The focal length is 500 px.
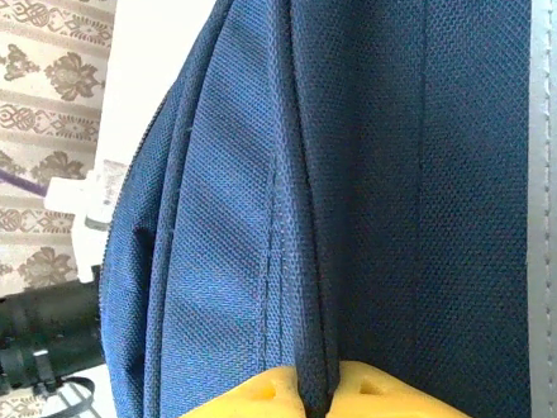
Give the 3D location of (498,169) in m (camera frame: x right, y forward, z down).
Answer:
(0.041, 0.090, -0.007)

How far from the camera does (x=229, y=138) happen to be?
11.0 centimetres

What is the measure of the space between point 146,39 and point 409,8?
55.0 centimetres

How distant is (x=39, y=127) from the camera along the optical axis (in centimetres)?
70.4

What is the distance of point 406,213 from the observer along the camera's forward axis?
9.7 centimetres

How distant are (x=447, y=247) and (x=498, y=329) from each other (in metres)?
0.018

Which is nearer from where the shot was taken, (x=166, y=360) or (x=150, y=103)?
(x=166, y=360)

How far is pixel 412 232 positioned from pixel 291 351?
0.033 metres

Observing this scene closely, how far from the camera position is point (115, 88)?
648 millimetres

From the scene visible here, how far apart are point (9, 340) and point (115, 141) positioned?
1.302ft

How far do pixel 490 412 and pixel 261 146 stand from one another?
2.69 inches

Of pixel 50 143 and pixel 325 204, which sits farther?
pixel 50 143

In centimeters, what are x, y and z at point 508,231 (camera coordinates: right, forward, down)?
(4.2, 8.9, 0.4)

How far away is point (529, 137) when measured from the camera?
8.7cm

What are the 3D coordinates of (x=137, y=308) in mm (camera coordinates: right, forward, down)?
(-36, 129, 25)

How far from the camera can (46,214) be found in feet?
2.393

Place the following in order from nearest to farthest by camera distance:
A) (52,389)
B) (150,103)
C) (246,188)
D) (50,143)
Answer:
(246,188) < (52,389) < (150,103) < (50,143)

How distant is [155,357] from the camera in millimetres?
116

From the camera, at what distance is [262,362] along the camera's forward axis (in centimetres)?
9.8

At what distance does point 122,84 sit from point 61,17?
16.0 centimetres

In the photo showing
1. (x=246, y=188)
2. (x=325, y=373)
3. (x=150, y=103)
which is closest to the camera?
(x=325, y=373)

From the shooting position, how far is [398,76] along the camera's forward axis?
0.097m

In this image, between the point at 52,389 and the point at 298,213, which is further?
the point at 52,389
